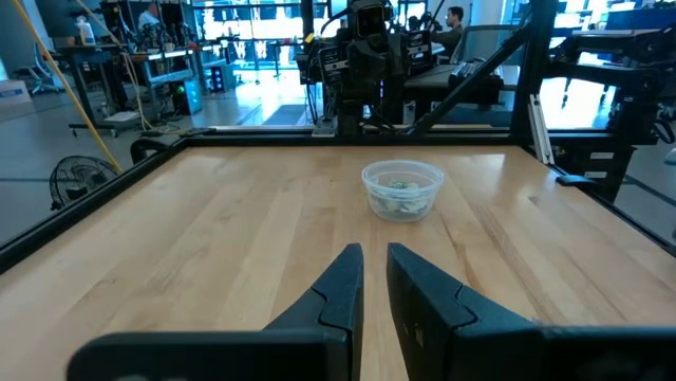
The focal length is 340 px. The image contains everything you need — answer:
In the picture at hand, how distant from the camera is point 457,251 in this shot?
38.2cm

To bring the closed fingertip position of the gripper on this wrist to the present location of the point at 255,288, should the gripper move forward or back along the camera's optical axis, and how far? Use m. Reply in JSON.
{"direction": "forward", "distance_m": 0.222}

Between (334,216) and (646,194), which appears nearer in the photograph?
(334,216)

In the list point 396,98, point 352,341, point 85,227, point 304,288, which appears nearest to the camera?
point 352,341

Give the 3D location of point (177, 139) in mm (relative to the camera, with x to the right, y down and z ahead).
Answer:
(-347, -117, 726)

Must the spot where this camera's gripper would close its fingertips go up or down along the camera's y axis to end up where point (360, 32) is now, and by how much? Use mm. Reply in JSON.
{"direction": "up", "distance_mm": 284}

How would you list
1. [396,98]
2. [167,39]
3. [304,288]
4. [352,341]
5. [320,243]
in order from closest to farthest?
[352,341]
[304,288]
[320,243]
[396,98]
[167,39]

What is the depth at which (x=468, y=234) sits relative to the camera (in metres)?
0.416

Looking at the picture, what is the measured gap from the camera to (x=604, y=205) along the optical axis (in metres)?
0.484

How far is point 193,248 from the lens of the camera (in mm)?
395

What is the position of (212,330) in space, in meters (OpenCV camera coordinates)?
(-0.107, 0.114, 0.285)

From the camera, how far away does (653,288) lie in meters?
0.318

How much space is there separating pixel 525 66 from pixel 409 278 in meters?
0.755

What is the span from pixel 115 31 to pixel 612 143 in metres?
4.299

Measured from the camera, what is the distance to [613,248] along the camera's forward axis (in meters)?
0.386

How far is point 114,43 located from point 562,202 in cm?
419.1

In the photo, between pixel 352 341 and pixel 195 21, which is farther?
pixel 195 21

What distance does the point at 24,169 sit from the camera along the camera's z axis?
8.788 ft

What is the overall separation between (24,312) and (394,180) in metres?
0.428

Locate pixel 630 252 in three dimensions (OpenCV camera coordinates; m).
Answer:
(0.324, 0.065, 0.379)

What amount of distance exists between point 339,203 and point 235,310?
0.757ft

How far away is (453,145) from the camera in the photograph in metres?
0.739

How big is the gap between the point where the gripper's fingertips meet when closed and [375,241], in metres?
0.297

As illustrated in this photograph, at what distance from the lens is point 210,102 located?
417.6 centimetres

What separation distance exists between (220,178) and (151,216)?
0.143 meters

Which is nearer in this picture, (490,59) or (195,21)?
(490,59)

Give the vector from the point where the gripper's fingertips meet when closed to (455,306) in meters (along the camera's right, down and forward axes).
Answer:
(0.012, 0.003, -0.044)
